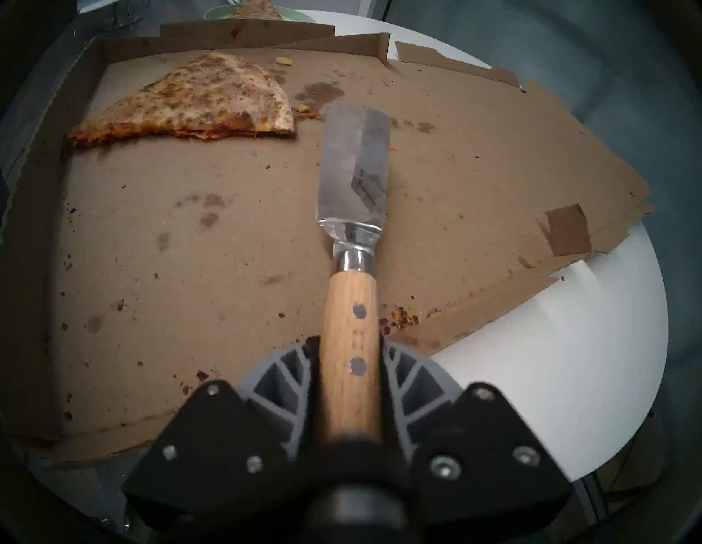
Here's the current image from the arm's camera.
**Question:** Can you tell me which is farther away, point (330, 122) or the metal spatula located at (355, 178)?
**Answer:** point (330, 122)

**Question:** What depth would a depth sensor at the camera report for point (339, 358) (millimetres)? Just the number.
**Answer:** 92

**Question:** which one closer to camera, point (524, 408) or point (563, 240)?
**Answer:** point (524, 408)

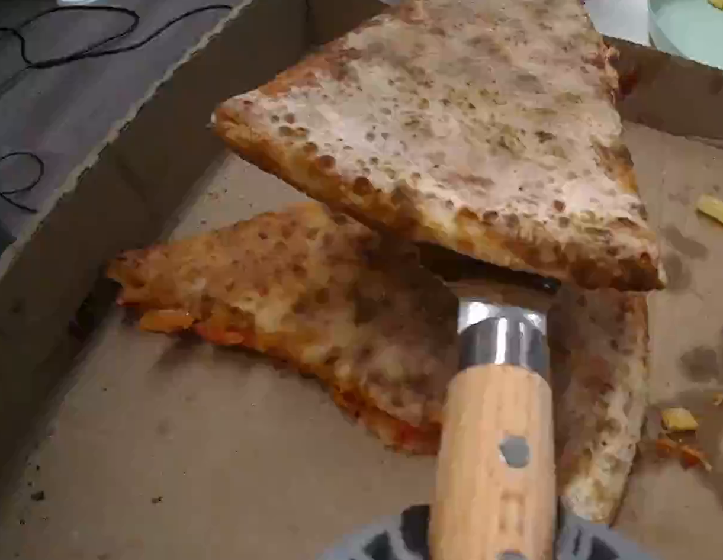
**Question:** Can you tell me which is farther away, point (115, 20) or point (469, 193)?
**Answer:** point (115, 20)

**Question:** What depth would a depth sensor at the camera report for the pale pizza slice located at (457, 119) (millimetres)? Just the number.
**Answer:** 169

**Question:** which one closer to camera, point (127, 382) or point (720, 495)?
**Answer:** point (720, 495)

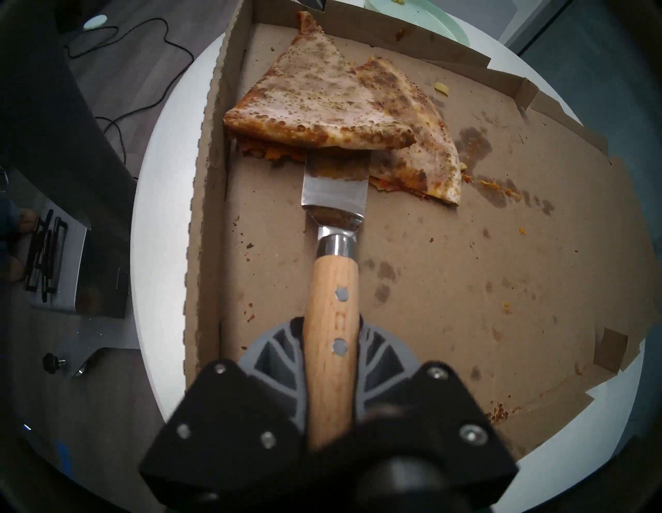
**Question:** Can you tell me which is farther away, point (476, 220) or point (309, 185)?
**Answer:** point (476, 220)

**Question:** What depth would a depth sensor at the camera report for the spatula located at (335, 187) (millimetres)? Just the number.
**Answer:** 160

**Question:** which one closer to camera, point (104, 345) or point (426, 210)?
**Answer:** point (426, 210)

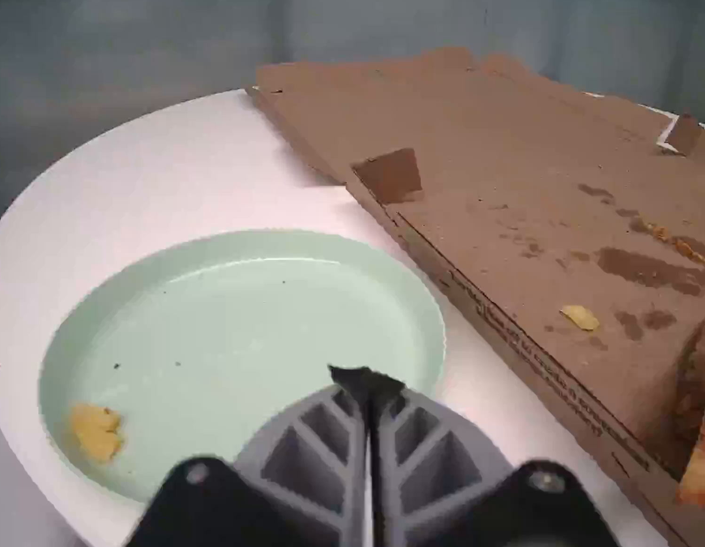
**Question:** Can you tell me which is farther away, point (541, 46) or point (82, 66)?
**Answer:** point (541, 46)

**Question:** What depth would a depth sensor at the camera report for point (109, 525) (millimetres)? Just the number.
**Answer:** 154

**Question:** which one closer to camera, point (206, 158) or the mint-green plate located at (230, 320)?
**Answer:** mint-green plate located at (230, 320)

